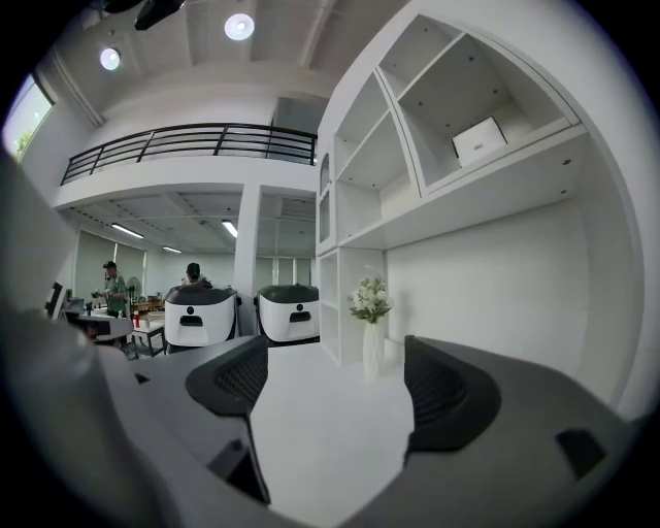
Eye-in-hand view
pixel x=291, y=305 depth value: 111.5 centimetres
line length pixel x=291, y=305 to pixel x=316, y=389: 73.6 centimetres
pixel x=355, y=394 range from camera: 39.9 centimetres
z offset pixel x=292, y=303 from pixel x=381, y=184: 43.2 centimetres
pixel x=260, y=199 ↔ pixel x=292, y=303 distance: 153.9 centimetres
